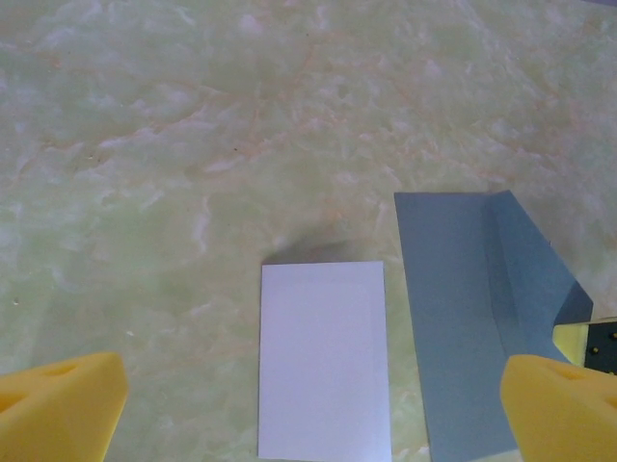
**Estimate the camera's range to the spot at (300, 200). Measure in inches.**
Along the camera's viewing axis, the spot at (300, 200) is 11.6 inches out.

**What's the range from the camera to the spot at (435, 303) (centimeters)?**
From where the picture was taken, the spot at (435, 303) is about 32.0 centimeters away.

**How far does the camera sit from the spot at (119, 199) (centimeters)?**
The spot at (119, 199) is at a depth of 24.7 centimeters.

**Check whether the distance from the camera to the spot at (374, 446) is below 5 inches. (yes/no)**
No

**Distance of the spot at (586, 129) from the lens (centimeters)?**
The distance between the lens and the spot at (586, 129) is 45.4 centimeters.

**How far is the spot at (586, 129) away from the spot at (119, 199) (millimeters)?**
The vector from the spot at (586, 129) to the spot at (119, 199) has a length of 515 millimeters.

